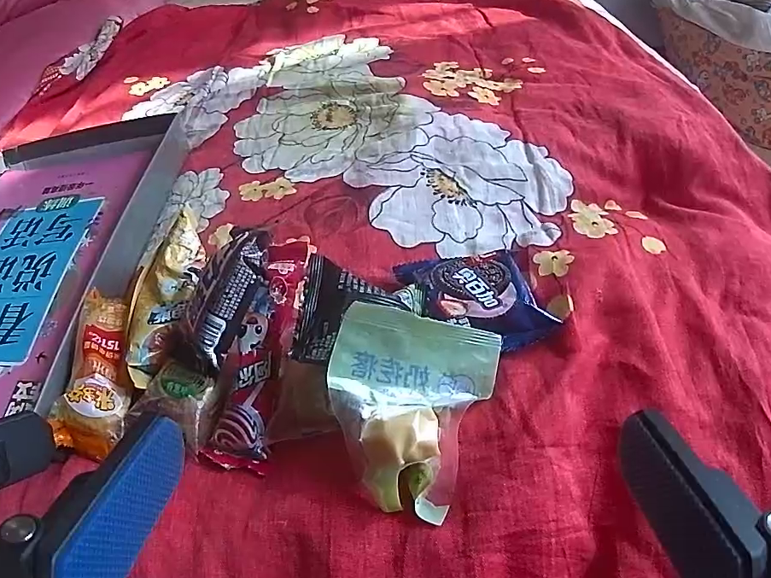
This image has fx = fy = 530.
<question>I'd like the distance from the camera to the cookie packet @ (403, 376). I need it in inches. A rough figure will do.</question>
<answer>It's roughly 9 inches from the lens.</answer>
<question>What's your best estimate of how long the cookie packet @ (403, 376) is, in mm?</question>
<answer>close to 83 millimeters</answer>
